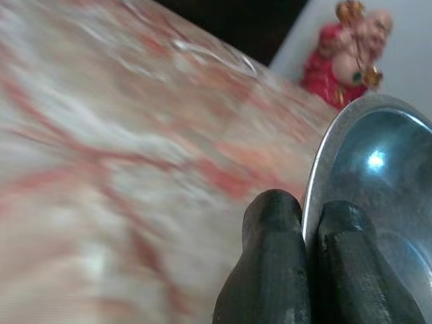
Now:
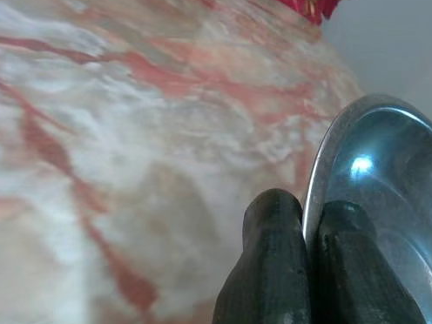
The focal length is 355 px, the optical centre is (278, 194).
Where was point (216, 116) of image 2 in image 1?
hidden
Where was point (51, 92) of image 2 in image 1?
[149, 201]
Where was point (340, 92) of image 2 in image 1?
hidden
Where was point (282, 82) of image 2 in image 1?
hidden
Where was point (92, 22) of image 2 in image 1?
[175, 133]
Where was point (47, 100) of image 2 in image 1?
[146, 208]
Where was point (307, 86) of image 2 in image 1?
hidden
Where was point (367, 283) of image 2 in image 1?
on the gripper
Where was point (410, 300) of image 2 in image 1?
on the gripper
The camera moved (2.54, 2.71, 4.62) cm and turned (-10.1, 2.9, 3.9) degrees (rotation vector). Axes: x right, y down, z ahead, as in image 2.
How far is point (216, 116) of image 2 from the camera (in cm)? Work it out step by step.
In image 1: hidden, so can't triangulate
Estimated depth ~ 30.0 cm
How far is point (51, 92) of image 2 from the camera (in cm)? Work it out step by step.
In image 1: (149, 201)
Lens distortion: small
With the camera's turn undone = (149, 201) rotated by (10.1, -2.9, -3.9) degrees = (125, 147)
Parallax in x = 125 - 51 = 74 px
Pixels from centre = 125 - 278 = -153 px
Depth = (focal length * move right - pixels from centre * move ahead) / parallax = (355 * 2.54 - (-153) * 4.62) / 74 = (901.7 - (-706.86)) / 74 = 1608.56 / 74 = 21.7 cm
